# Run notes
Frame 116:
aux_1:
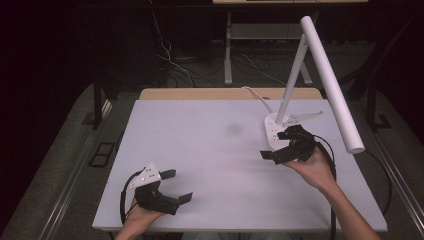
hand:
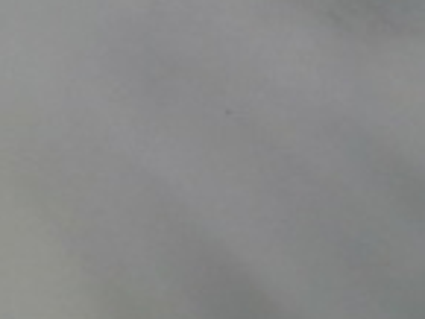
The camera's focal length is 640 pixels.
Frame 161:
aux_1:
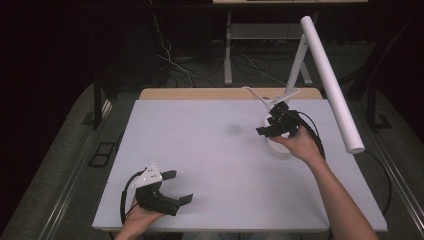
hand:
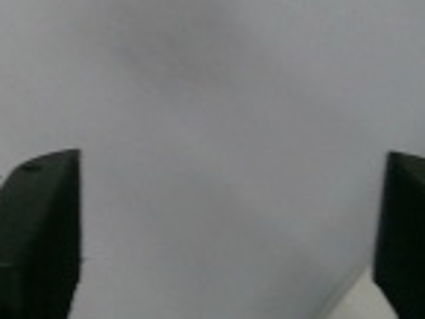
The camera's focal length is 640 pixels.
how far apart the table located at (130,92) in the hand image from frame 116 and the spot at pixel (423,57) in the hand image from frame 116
roughly 12.1 cm
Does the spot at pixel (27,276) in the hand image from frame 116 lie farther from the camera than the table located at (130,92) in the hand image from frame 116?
No
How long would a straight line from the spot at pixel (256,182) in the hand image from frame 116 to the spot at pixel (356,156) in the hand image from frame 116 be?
My estimate is 3.9 cm.
